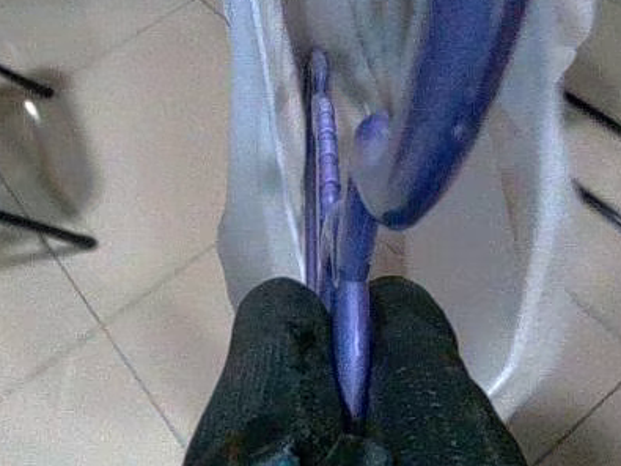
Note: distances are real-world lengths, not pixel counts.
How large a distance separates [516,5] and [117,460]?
0.913m

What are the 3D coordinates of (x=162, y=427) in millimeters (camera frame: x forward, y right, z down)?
(867, -208, 272)

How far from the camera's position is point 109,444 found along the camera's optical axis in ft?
2.839

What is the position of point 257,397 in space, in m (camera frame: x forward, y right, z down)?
(0.064, -0.005, 0.017)

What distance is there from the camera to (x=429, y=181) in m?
0.057

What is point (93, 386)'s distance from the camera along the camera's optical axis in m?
0.916

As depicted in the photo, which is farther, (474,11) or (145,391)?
(145,391)

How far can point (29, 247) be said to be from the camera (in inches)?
42.19

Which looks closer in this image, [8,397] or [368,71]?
[368,71]

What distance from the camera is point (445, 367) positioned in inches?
2.79

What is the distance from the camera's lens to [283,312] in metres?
0.077

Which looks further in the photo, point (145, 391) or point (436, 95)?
point (145, 391)

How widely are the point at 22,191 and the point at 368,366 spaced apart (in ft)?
3.941

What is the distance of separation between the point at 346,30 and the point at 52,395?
2.951 ft

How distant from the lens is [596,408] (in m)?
0.796

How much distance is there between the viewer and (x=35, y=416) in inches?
35.52
